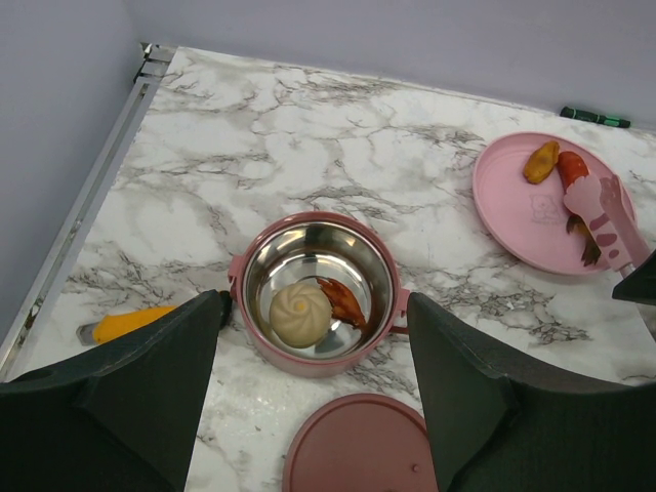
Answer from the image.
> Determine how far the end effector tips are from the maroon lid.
roughly 10 in
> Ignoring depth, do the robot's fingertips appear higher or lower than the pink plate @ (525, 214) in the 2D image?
lower
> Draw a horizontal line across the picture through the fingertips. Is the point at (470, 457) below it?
yes
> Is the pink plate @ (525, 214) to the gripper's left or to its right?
right
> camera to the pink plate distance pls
roughly 19 in
